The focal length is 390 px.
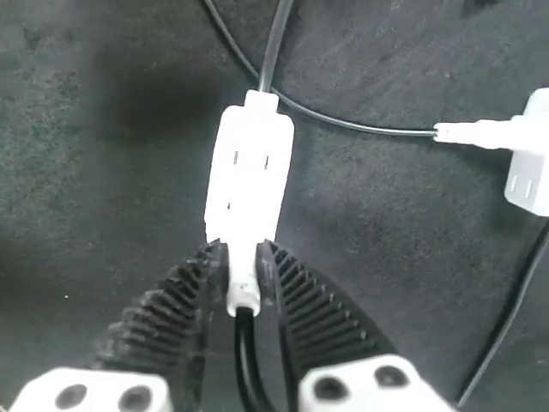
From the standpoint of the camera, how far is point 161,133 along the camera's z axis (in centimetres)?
16.7

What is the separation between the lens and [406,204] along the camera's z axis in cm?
17.9

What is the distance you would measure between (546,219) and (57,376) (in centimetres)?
20.2

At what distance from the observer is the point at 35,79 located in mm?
159

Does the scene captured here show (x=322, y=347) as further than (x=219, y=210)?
No

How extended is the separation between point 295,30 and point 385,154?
0.210 feet

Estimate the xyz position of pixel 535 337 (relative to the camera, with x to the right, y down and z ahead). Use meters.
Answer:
(0.140, 0.072, 0.204)

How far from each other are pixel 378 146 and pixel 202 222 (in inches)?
3.41

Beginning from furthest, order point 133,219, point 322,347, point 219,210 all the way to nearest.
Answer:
point 133,219 → point 219,210 → point 322,347

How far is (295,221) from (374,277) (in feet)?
0.163

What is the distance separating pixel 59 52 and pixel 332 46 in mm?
109

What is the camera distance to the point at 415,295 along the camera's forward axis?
0.641 feet

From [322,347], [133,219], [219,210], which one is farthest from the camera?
[133,219]

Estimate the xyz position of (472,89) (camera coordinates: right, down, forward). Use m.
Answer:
(0.084, -0.046, 0.162)

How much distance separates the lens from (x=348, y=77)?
160 millimetres

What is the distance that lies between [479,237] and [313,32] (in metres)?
0.121

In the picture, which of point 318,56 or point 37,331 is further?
point 37,331

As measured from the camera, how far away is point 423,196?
178 mm

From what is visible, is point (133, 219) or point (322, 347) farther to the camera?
point (133, 219)

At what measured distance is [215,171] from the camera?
0.480 feet

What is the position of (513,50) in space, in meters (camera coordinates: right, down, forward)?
(0.098, -0.060, 0.157)

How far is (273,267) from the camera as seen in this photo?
4.70 inches

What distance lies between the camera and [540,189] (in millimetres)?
150
